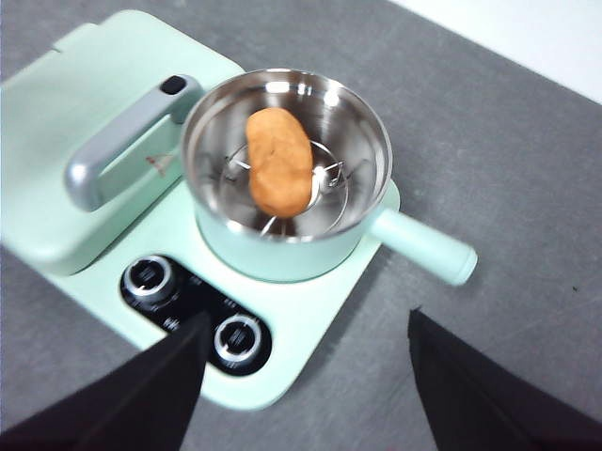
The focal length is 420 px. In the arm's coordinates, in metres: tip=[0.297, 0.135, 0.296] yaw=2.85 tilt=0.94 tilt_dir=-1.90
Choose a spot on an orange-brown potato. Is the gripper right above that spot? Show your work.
Orange-brown potato: pixel (279, 163)
Going straight down, the gripper lands at: (288, 436)
Offset right in the image ≈ -0.015 m
Offset up in the image ≈ 0.161 m
Image right, in the arm's axes = (cos(yaw), sin(yaw)) = (cos(2.85), sin(2.85)) = (-0.958, 0.287)
Image up, in the arm's axes = (-sin(yaw), cos(yaw)) = (-0.287, -0.958)
Move = offset right × image right + offset up × image up = -0.015 × (-0.958, 0.287) + 0.161 × (-0.287, -0.958) = (-0.032, -0.159) m
Target = tip + move = (0.297, 0.135) + (-0.032, -0.159) = (0.265, -0.024) m
Length of the move = √((-0.032)² + (-0.159)²) = 0.162 m
Lined up (within 0.02 m)? 0.162 ≥ 0.02, so no
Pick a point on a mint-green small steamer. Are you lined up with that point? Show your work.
Mint-green small steamer: pixel (283, 255)
Going straight down, the gripper lands at: (288, 436)
Offset right in the image ≈ -0.010 m
Offset up in the image ≈ 0.102 m
Image right, in the arm's axes = (cos(yaw), sin(yaw)) = (cos(2.85), sin(2.85)) = (-0.958, 0.287)
Image up, in the arm's axes = (-sin(yaw), cos(yaw)) = (-0.287, -0.958)
Move = offset right × image right + offset up × image up = -0.010 × (-0.958, 0.287) + 0.102 × (-0.287, -0.958) = (-0.020, -0.101) m
Target = tip + move = (0.297, 0.135) + (-0.020, -0.101) = (0.277, 0.034) m
Length of the move = √((-0.020)² + (-0.101)²) = 0.103 m
Lined up (within 0.02 m)? 0.103 ≥ 0.02, so no
